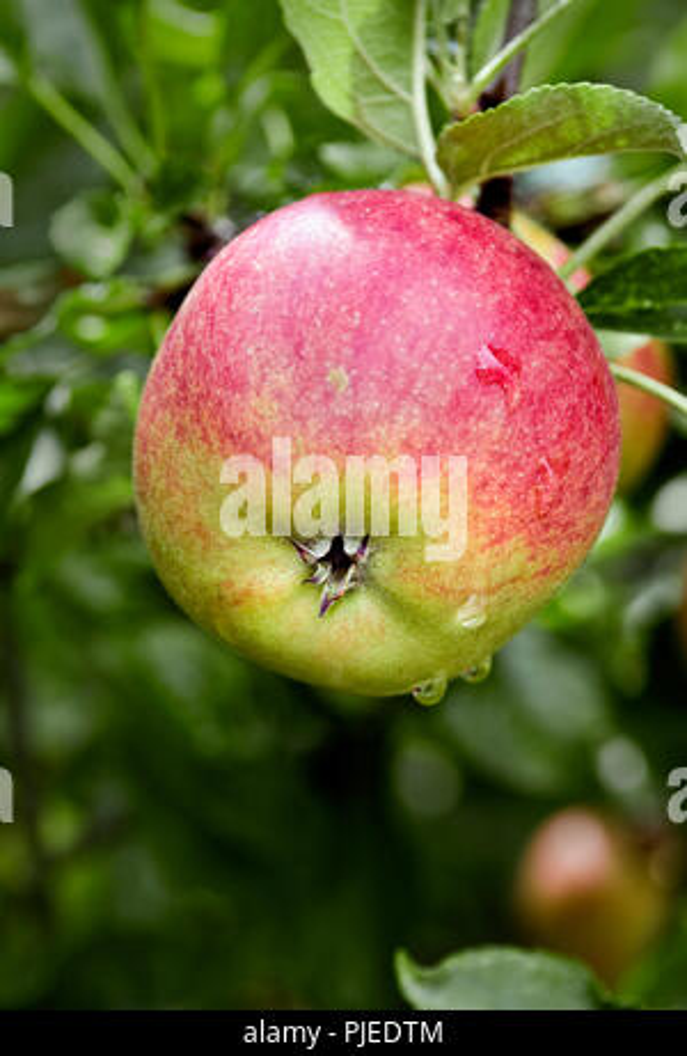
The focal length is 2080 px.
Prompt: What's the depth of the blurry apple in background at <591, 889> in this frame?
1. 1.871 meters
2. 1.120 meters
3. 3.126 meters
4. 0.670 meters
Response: 4

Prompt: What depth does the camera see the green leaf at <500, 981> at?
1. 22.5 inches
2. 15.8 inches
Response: 2

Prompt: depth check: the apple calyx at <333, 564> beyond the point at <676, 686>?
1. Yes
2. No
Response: 2

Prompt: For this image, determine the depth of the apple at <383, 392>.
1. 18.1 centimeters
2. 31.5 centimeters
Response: 2

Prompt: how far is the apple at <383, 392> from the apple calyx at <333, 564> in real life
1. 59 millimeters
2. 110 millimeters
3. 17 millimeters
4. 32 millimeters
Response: 4

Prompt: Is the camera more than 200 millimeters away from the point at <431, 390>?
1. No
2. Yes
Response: 2

